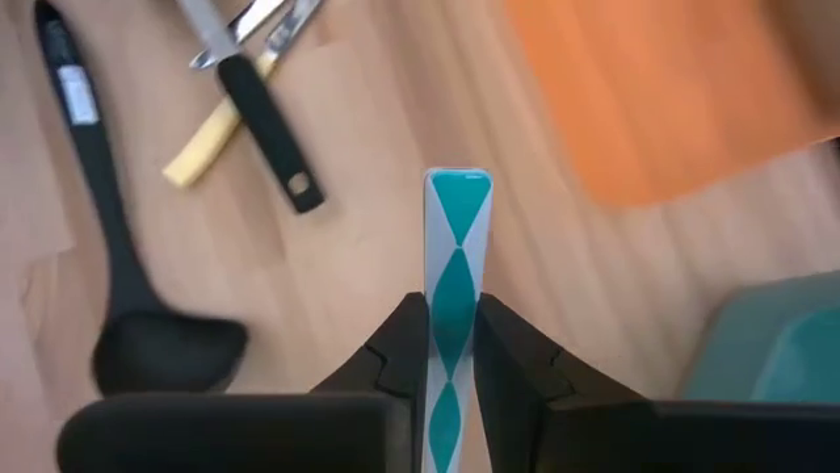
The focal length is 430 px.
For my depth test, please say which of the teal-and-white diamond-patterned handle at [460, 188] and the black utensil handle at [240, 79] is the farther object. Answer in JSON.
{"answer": "black utensil handle"}
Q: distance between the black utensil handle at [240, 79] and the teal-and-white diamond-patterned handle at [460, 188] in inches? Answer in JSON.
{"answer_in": 9.6}
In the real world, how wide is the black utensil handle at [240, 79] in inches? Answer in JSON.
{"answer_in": 0.9}
